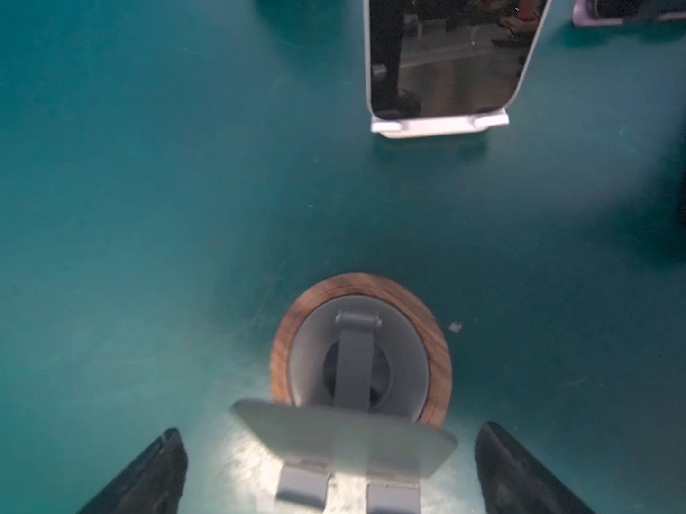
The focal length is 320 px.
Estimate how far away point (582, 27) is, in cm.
18.1
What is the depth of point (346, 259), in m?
0.184
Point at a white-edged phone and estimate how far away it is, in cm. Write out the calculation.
Pixel: (448, 55)
Opposite edges: (370, 69), (526, 69)
Span in pixels = 526 - 370 = 156 px
Actual span ≈ 7.3 cm
Distance = focal length · actual span / span in pixels = 320 · 7.3 / 156 = 15.0 cm
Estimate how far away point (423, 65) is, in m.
0.150
